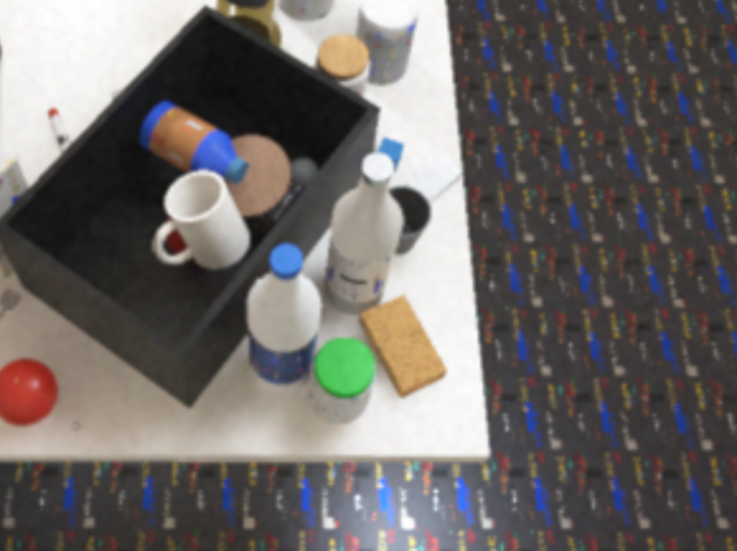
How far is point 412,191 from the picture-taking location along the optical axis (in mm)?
1282

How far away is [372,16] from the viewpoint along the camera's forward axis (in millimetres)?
1307

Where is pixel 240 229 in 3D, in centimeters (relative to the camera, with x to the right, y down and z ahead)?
(-14.7, -5.2, 118.3)

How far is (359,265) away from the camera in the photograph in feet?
3.787

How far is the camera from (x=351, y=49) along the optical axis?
126.9cm

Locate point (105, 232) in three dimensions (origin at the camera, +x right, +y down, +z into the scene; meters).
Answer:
(-0.332, -0.054, 1.298)

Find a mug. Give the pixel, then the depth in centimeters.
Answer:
[209, 232], 114.4 centimeters

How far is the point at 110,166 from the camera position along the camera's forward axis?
125.7 cm

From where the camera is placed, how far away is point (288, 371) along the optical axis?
3.818 feet

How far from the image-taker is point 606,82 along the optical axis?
8.468 feet

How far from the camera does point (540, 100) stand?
2.543 m
